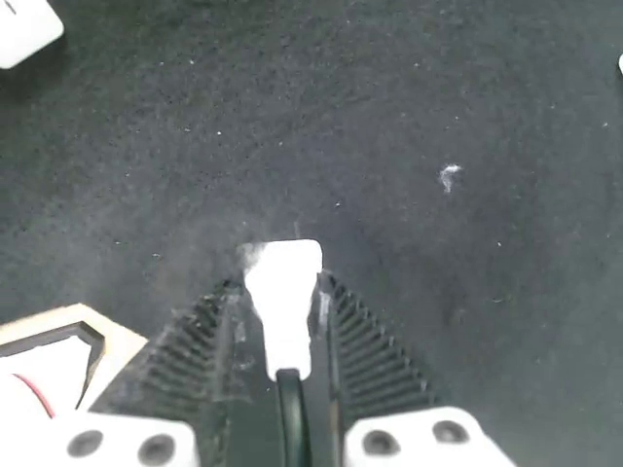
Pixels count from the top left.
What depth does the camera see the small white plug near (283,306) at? 115 millimetres.
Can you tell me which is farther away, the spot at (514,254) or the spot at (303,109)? The spot at (514,254).
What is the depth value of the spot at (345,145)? 202 millimetres.
